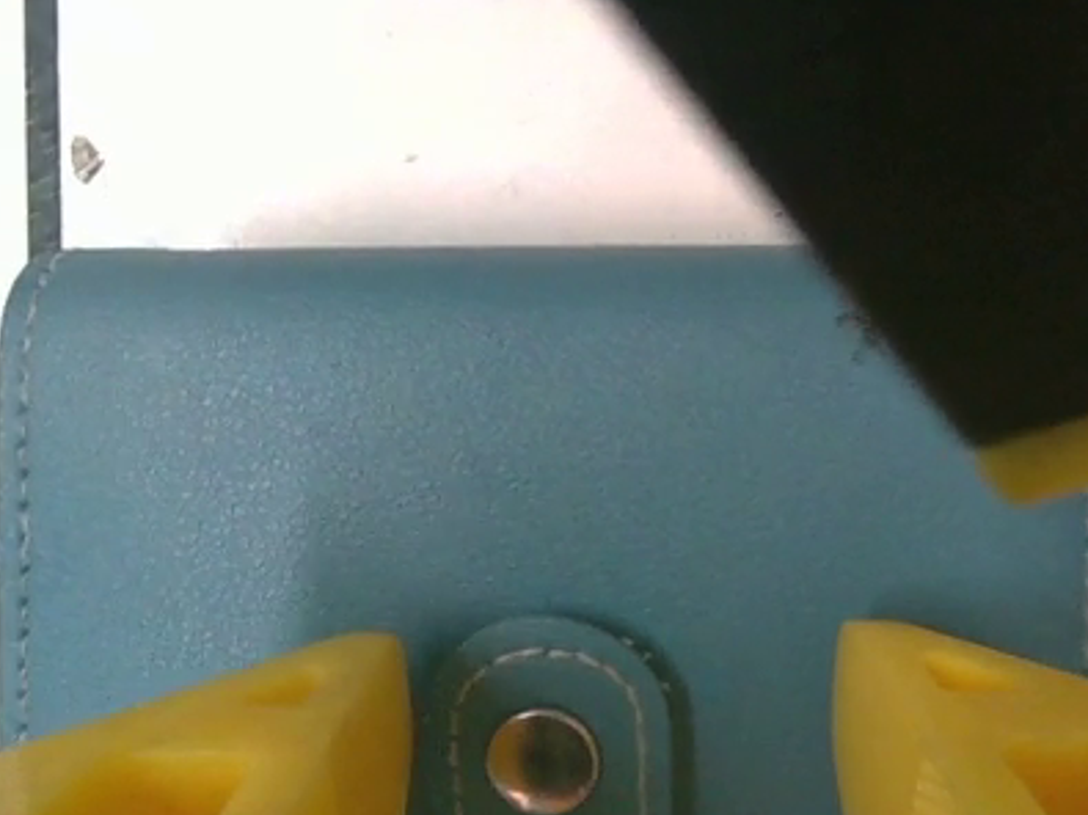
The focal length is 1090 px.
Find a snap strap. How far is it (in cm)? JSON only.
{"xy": [541, 755], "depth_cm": 9.9}
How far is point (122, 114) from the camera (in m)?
0.126
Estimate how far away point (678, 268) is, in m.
0.107
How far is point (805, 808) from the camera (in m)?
0.100
